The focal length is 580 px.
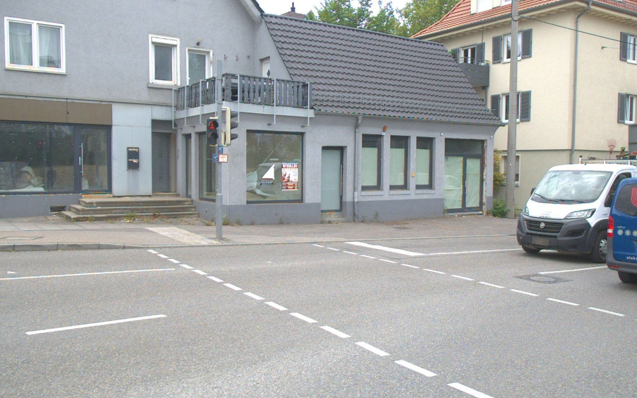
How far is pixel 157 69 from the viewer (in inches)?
809

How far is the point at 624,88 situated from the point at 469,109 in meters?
10.3

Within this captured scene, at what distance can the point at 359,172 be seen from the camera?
2006 cm

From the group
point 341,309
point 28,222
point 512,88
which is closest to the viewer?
point 341,309

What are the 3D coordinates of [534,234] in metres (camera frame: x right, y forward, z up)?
(5.08, 13.64, -0.80)

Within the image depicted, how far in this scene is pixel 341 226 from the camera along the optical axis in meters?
18.9

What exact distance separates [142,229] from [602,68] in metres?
22.6

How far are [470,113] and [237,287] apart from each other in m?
16.9

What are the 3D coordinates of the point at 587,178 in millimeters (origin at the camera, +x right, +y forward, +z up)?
(6819, 14659, 501)

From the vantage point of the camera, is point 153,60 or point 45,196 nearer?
point 45,196

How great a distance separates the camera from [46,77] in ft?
60.7

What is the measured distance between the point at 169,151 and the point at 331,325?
52.5ft

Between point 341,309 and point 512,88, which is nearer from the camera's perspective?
point 341,309

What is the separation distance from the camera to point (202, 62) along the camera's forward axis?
70.5 ft

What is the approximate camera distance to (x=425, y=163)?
72.4 ft

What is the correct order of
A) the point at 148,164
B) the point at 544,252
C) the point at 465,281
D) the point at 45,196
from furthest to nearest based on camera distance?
the point at 148,164 → the point at 45,196 → the point at 544,252 → the point at 465,281

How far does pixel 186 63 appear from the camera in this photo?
20882 mm

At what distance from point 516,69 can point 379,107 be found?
275 inches

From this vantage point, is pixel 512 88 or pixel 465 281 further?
pixel 512 88

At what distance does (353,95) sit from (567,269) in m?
10.8

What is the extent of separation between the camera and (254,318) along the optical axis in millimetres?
6876

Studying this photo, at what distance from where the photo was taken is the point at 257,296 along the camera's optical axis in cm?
820

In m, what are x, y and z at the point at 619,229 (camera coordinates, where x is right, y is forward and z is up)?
(4.99, 9.59, -0.48)
